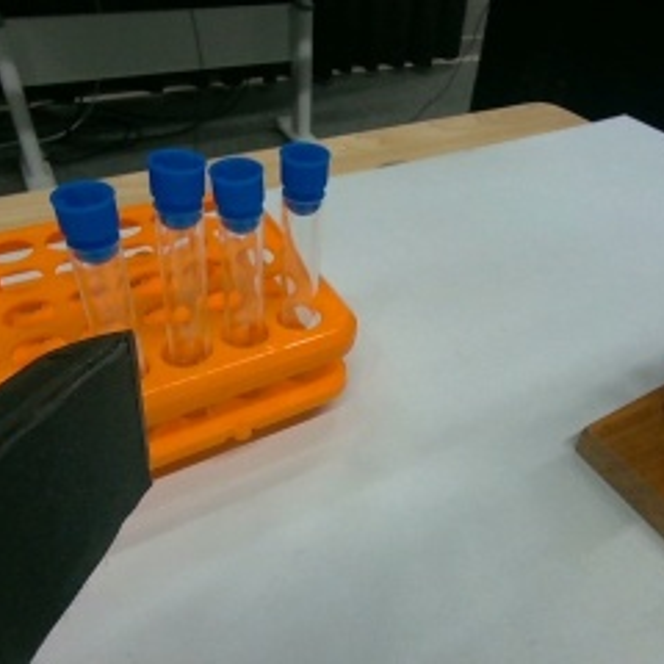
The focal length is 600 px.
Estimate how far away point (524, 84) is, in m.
1.466
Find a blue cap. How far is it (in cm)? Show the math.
Position in the image: (236, 172)
Opposite edges: (237, 159), (237, 231)
Apparent span = 231 − 159 = 72 px
True span ≈ 2.2 cm
Distance from the camera = focal length × true span ÷ apparent span = 600 × 2.2 ÷ 72 = 18.3 cm
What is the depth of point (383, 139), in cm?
53.5
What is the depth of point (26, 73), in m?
1.431
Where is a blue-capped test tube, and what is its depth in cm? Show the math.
Position in the image: (175, 164)
Opposite edges: (161, 257), (206, 256)
Apparent span = √((206 − 161)² + (257 − 256)²) = 45 px
True span ≈ 1.3 cm
Distance from the camera = focal length × true span ÷ apparent span = 600 × 1.3 ÷ 45 = 17.3 cm
